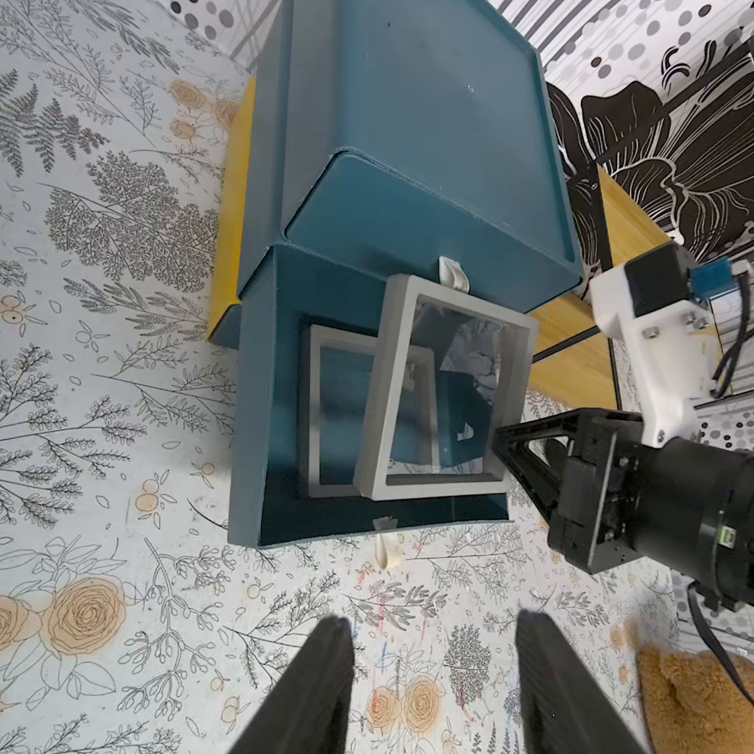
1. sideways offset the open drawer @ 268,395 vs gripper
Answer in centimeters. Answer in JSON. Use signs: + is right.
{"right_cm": -8.6}
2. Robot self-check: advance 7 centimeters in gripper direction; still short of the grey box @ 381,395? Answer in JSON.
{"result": true}
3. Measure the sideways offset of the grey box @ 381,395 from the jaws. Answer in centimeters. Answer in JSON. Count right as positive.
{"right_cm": -2.4}
